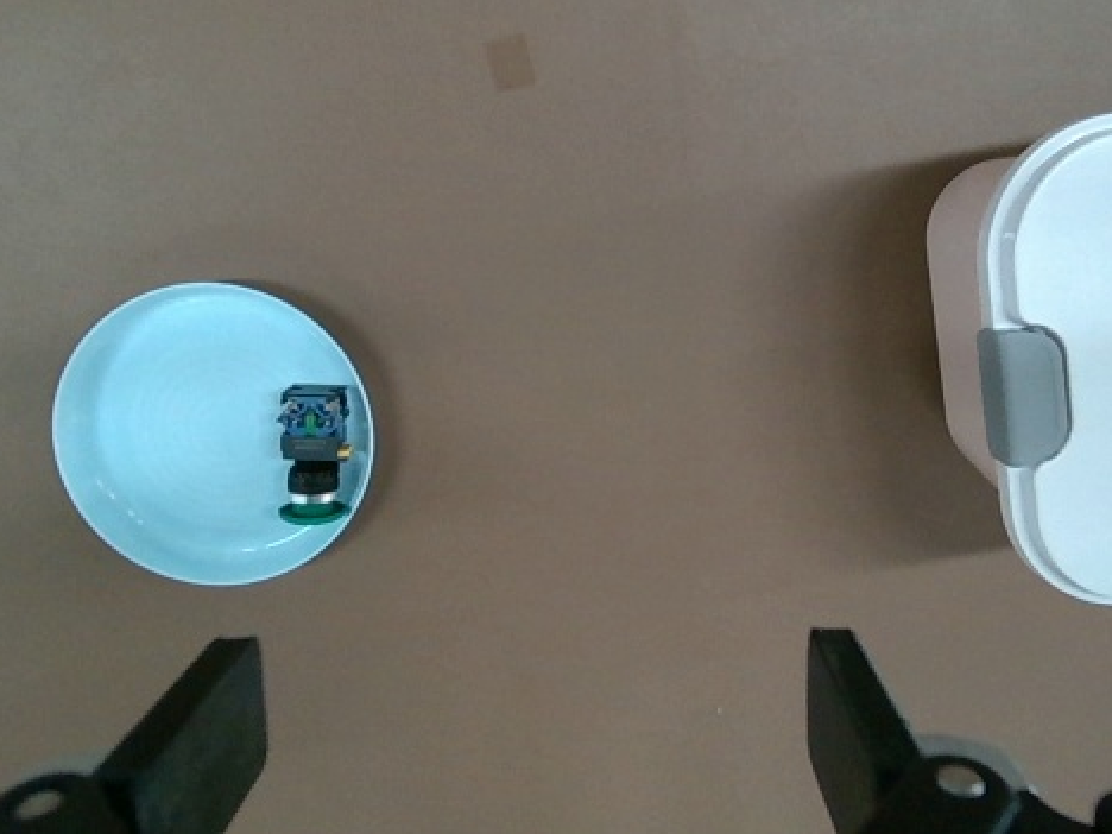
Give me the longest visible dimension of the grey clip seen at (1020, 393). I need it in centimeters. Around 6.7 cm long.
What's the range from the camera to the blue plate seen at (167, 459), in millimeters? Depth: 550 mm.
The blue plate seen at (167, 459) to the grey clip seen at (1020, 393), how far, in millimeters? Around 473 mm, point to point.
